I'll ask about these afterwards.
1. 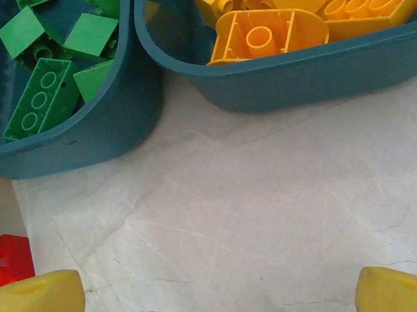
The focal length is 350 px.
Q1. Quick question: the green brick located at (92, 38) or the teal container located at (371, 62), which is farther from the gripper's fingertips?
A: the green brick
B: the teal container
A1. A

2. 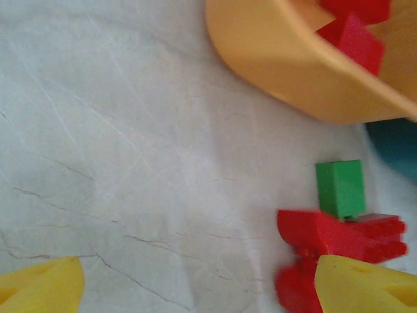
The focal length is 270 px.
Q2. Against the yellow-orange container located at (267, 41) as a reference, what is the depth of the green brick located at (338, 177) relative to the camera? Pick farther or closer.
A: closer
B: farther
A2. B

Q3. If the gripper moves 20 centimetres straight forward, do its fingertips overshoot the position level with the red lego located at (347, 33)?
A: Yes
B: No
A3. A

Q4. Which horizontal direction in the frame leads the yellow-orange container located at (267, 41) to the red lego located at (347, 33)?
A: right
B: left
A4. A

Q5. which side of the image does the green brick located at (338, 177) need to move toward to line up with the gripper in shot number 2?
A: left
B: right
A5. A

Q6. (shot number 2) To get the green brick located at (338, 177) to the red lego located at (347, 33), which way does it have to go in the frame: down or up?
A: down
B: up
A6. B

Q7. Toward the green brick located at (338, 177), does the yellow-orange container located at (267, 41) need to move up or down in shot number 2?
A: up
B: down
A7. B

